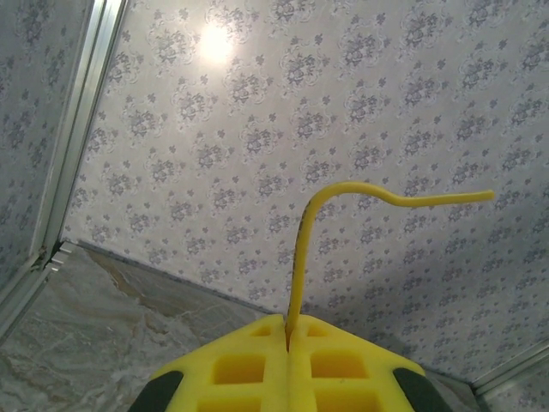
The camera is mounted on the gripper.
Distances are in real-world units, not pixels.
Could you work out the distance between the spot at [159, 194] and the spot at [215, 245]?
Approx. 0.151 m
Tell me how far it is between the spot at [155, 217] and the spot at [179, 347].
Approx. 0.242 m
Find the distance between the spot at [146, 93] and the camera.
Approx. 0.505 m
Estimate how far from the lens the spot at [159, 194] is.
Approx. 0.607 m
From the camera's point of view, which is nearer: the spot at [399, 220] or the spot at [181, 155]?
The spot at [181, 155]
Tell me how far into the scene the spot at [215, 245] sits, measured from the camera.
Approx. 0.678 m
I need to know if the spot at [155, 217] is closer than 2 m to the camera. True or false?
True
camera to the spot at [179, 347] distance pls
Approx. 0.607 m
